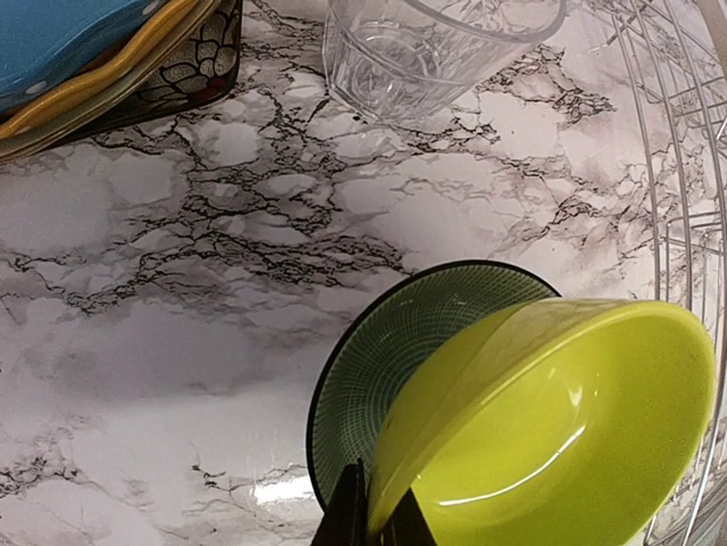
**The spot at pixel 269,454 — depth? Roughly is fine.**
0.16 metres.

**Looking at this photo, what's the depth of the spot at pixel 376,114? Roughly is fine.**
0.17 metres.

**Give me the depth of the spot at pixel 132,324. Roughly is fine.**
0.14 metres.

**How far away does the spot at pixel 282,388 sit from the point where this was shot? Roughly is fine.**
0.16 metres.

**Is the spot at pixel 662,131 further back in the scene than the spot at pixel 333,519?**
Yes.

